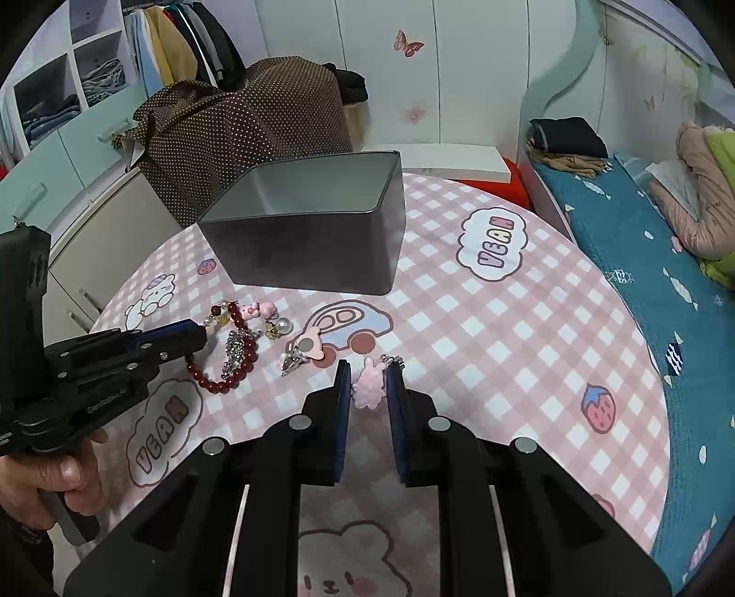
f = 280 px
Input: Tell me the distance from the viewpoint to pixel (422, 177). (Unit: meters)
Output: Approx. 0.298 meters
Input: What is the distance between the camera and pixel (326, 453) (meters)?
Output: Approx. 0.064 meters
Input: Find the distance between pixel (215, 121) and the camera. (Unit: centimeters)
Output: Approx. 50.0 centimeters
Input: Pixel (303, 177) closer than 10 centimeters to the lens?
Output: Nope
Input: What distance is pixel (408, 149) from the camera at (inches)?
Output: Approx. 44.0 inches
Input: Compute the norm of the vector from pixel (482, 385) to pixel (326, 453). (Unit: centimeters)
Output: Approx. 10.9 centimeters
